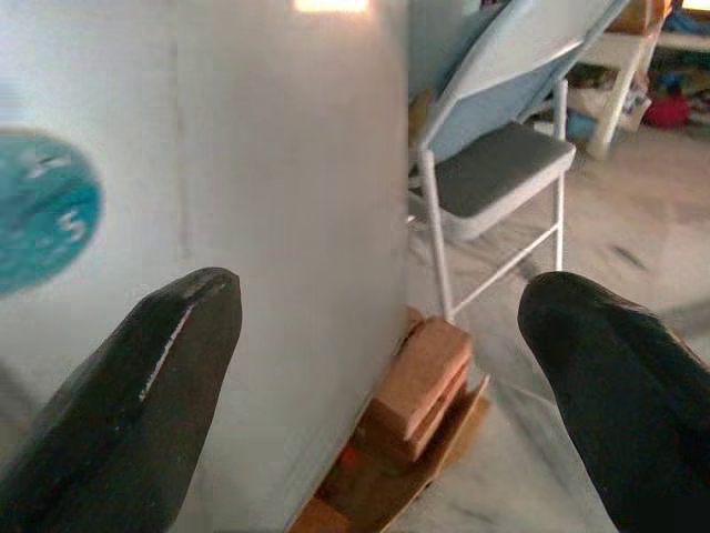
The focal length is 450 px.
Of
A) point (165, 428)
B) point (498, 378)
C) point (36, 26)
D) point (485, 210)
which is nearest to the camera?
point (165, 428)

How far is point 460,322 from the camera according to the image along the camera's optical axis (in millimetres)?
1054

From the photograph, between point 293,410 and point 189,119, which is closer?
point 189,119

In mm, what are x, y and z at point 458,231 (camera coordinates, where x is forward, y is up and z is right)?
(740, 57, 162)

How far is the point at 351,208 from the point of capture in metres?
0.464

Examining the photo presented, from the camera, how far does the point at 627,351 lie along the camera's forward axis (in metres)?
0.068

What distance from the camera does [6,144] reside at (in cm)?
18.4

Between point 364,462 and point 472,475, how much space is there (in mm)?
195

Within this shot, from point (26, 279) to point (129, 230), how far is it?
54mm

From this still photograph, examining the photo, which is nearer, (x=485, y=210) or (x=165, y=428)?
(x=165, y=428)

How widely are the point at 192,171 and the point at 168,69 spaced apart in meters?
0.058

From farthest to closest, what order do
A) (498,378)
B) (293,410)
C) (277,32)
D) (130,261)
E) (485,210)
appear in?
(498,378) > (485,210) > (293,410) > (277,32) > (130,261)

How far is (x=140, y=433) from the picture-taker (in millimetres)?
60

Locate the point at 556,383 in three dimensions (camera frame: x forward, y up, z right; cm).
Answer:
(9.1, -2.4, 4.0)

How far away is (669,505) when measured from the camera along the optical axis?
62 millimetres

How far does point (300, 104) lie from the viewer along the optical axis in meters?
0.344

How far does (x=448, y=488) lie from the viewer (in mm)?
799

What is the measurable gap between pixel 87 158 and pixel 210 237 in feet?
0.318

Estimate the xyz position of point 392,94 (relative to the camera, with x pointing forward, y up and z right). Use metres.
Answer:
(0.474, 0.180, 0.034)

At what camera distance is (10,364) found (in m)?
0.208

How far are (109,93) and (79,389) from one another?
0.655 ft

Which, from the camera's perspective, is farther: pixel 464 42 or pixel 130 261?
pixel 464 42

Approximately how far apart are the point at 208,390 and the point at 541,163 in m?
0.875
